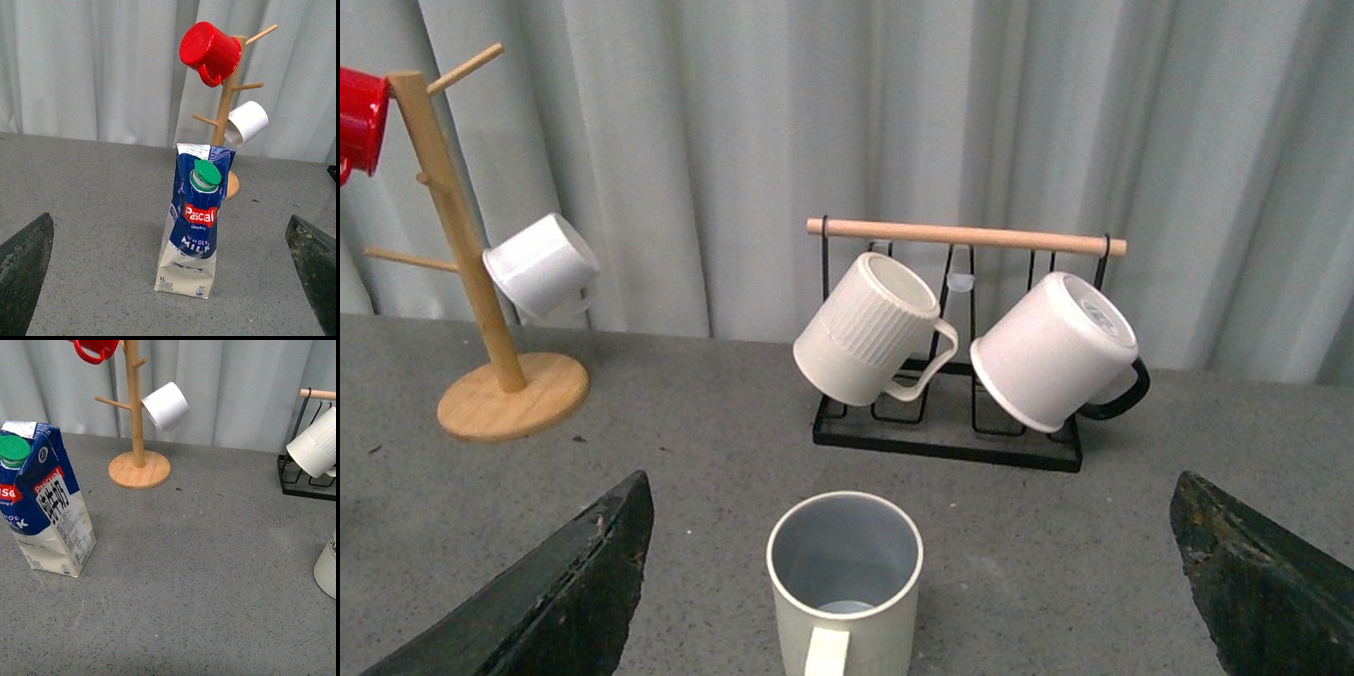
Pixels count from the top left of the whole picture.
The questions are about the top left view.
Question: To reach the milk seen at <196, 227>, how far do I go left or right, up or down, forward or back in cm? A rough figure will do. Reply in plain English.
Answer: 5 cm right, 12 cm down and 14 cm forward from the fingertips.

